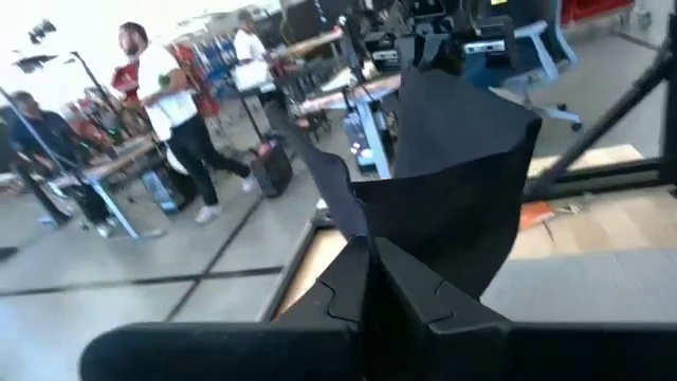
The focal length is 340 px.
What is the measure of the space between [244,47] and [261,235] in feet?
5.957

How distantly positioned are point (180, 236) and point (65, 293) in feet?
4.047

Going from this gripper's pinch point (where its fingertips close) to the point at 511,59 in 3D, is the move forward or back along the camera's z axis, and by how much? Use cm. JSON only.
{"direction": "forward", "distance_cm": 25.6}

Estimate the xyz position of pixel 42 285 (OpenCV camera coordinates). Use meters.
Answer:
(-3.336, 1.017, 3.786)

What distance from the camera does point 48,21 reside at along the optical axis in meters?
2.859

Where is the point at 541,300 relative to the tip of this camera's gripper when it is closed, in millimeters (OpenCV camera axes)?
(299, 145, 416)

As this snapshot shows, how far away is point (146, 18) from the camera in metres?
3.106

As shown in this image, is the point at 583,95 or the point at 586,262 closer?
the point at 586,262

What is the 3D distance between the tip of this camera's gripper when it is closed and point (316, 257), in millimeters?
734

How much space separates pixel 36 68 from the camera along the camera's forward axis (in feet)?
9.632

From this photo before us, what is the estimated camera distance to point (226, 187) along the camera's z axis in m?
4.271

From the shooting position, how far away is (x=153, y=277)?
3084 millimetres

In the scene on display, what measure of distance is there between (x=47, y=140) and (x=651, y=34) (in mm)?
6236

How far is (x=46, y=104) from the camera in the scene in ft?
9.986

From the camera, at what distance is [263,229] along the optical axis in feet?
10.645

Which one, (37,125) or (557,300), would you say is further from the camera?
(37,125)

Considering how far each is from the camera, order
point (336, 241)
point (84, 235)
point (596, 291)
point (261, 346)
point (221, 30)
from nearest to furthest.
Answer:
point (261, 346) < point (596, 291) < point (336, 241) < point (221, 30) < point (84, 235)

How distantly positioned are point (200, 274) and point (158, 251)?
98.9 centimetres

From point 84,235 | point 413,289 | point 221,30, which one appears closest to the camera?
point 413,289

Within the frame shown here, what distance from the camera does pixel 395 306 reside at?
0.079 metres

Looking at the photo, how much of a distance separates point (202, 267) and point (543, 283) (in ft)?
9.505

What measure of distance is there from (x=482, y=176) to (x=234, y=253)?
122.24 inches

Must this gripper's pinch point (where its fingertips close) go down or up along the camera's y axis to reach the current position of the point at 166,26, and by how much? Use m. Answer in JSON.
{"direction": "up", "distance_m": 1.595}

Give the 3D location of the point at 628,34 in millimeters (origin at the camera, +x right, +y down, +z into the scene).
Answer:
(3389, -1882, 3996)

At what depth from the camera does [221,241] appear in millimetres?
3271

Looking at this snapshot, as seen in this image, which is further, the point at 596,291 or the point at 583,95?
the point at 583,95

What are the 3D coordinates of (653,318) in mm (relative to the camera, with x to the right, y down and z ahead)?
(409, 162, 445)
